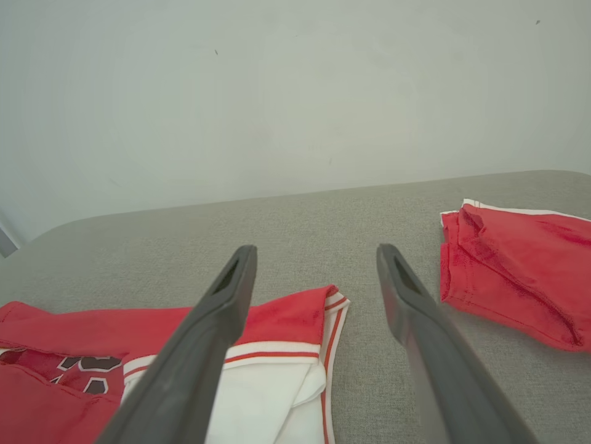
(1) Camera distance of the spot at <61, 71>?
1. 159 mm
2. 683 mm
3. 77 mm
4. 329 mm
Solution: 2
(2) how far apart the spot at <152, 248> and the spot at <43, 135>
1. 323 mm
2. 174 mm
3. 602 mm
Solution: 3
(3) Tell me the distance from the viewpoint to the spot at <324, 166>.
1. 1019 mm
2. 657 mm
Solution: 2
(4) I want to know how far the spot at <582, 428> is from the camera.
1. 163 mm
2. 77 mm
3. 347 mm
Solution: 1
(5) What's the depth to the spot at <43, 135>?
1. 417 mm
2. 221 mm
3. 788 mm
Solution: 3
